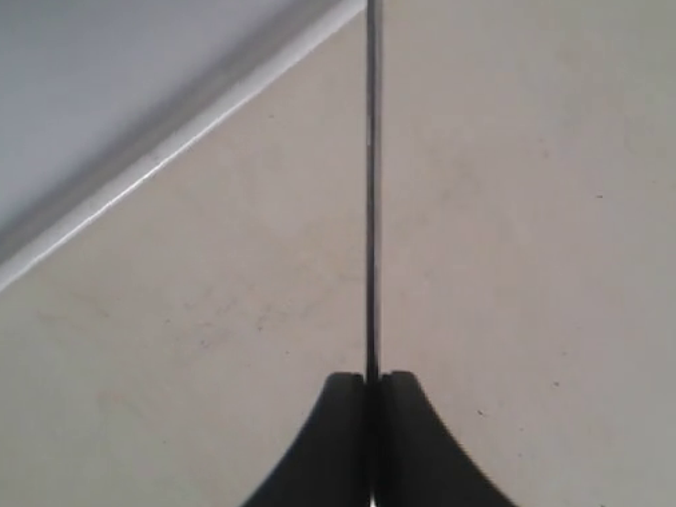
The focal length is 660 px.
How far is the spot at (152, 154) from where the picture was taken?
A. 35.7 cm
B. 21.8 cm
B

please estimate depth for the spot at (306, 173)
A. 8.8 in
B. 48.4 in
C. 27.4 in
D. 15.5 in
A

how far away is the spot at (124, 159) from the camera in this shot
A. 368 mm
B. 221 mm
B

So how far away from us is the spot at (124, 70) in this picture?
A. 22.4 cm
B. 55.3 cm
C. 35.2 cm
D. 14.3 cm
A

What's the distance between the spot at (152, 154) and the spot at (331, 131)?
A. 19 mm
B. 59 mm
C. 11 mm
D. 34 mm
B

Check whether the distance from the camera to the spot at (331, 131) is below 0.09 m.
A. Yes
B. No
B

